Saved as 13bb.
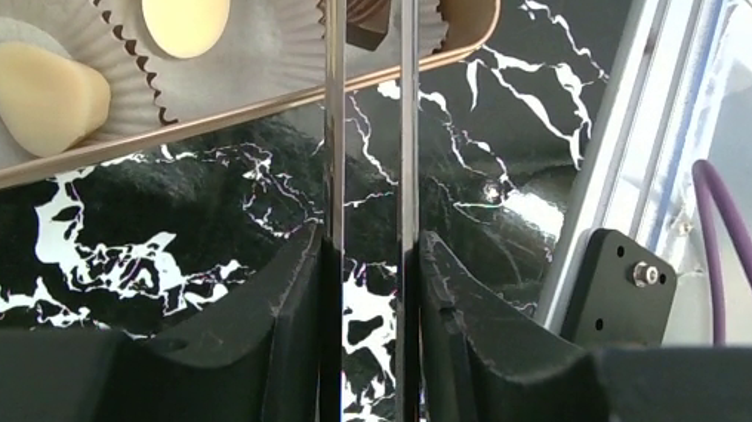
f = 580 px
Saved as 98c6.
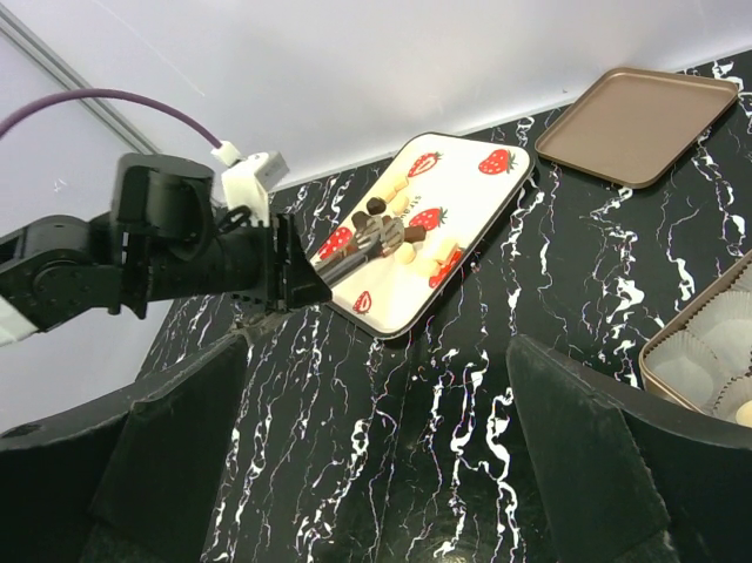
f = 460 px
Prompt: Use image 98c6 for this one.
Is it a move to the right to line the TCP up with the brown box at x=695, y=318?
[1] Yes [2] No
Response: 1

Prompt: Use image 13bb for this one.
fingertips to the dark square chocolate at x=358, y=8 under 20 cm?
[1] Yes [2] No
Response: 1

